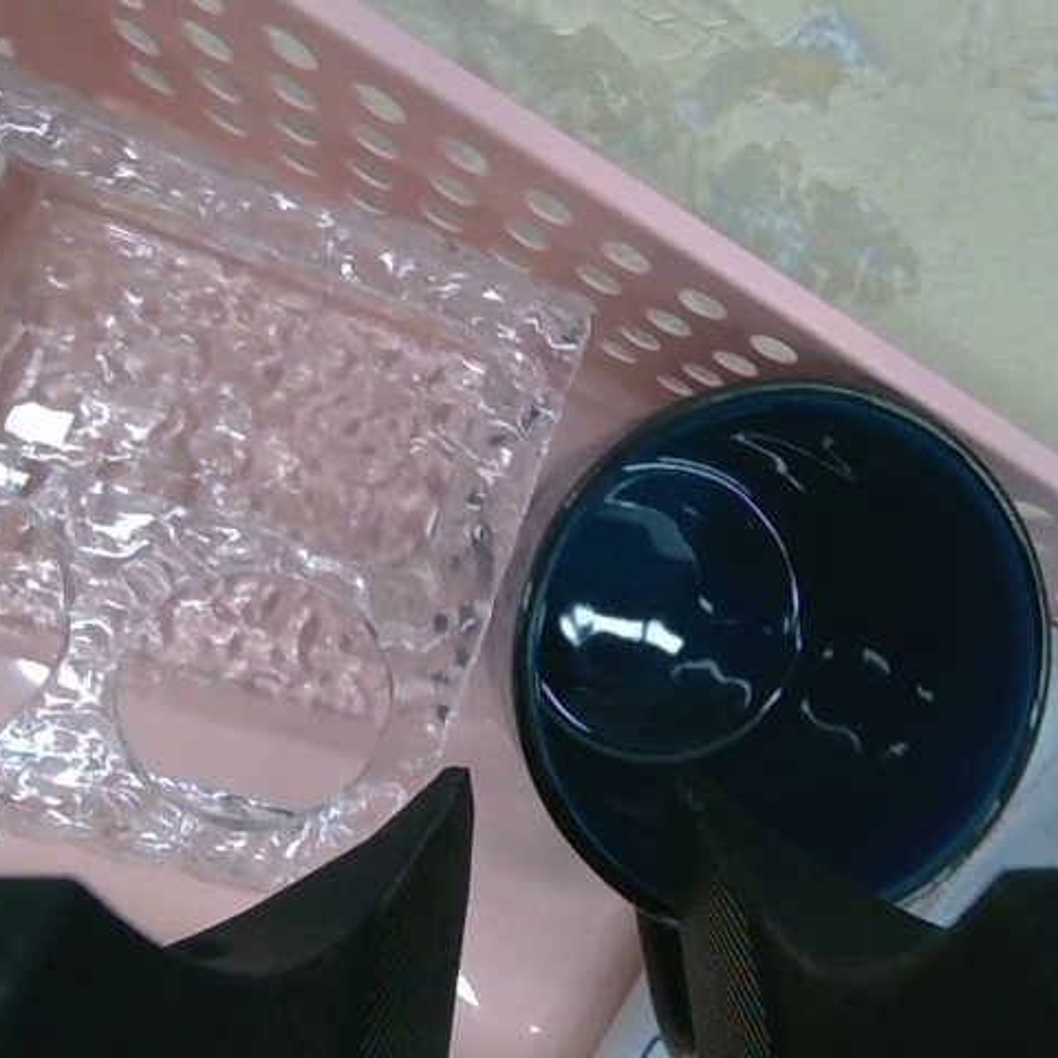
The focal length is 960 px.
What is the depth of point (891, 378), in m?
0.15
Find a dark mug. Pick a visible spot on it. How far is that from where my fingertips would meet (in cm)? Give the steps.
Where the fingertips would meet: pixel (570, 777), depth ≈ 14.6 cm
Dark mug: pixel (772, 638), depth ≈ 22.1 cm
Forward = object depth - fingertip depth = 22.1 - 14.6 = 7.5 cm
Right of the fingertips ≈ 4.5 cm
Down from the fingertips ≈ -1.4 cm
Distance = √(forward² + right² + down²) = √(7.5² + 4.5² + (-1.4)²) = 8.9 cm
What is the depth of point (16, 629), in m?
0.20
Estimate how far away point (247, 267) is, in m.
0.20
